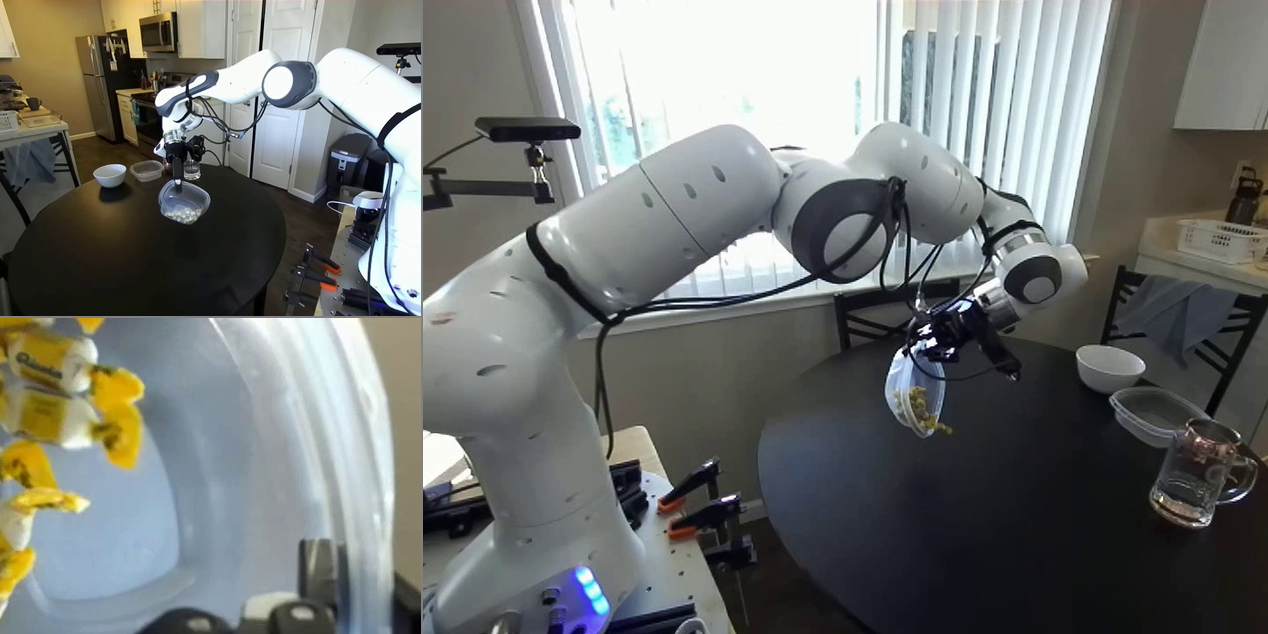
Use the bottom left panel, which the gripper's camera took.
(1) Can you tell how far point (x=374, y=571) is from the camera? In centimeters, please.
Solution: 15.2 cm
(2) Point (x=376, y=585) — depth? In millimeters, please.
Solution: 152 mm
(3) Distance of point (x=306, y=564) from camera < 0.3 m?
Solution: yes
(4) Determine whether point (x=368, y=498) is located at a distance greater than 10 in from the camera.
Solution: no
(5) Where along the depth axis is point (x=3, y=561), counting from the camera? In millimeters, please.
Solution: 210 mm
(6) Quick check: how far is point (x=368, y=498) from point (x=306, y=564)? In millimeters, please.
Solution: 20 mm
